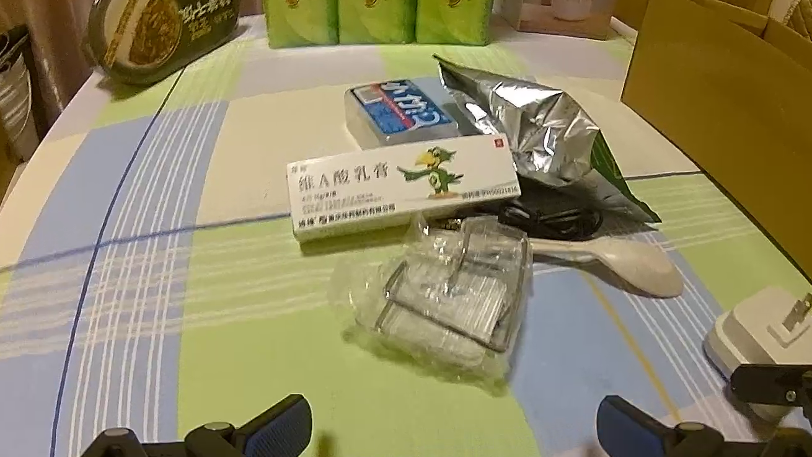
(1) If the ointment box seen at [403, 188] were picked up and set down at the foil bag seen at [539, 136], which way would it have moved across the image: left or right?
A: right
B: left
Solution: A
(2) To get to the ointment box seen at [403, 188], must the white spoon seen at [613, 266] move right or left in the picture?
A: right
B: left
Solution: B
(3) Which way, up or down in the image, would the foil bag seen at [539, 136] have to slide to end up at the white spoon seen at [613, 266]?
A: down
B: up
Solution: A
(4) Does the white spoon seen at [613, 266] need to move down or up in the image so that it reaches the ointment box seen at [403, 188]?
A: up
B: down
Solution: A
